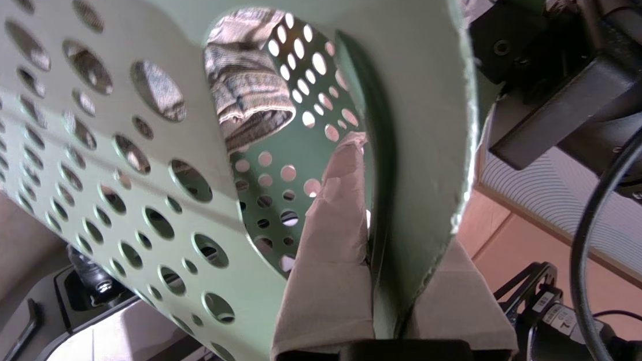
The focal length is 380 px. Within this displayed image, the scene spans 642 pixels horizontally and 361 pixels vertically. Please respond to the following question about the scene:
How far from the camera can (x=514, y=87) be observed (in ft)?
0.560

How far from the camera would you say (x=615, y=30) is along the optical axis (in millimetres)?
143

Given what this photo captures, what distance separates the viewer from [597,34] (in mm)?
138

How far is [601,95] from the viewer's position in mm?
135

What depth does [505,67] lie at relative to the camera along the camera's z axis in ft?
0.551

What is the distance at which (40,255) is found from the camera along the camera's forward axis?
0.551 m

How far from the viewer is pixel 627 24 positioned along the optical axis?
144mm

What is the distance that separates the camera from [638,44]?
14.5 cm

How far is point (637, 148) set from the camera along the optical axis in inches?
6.07
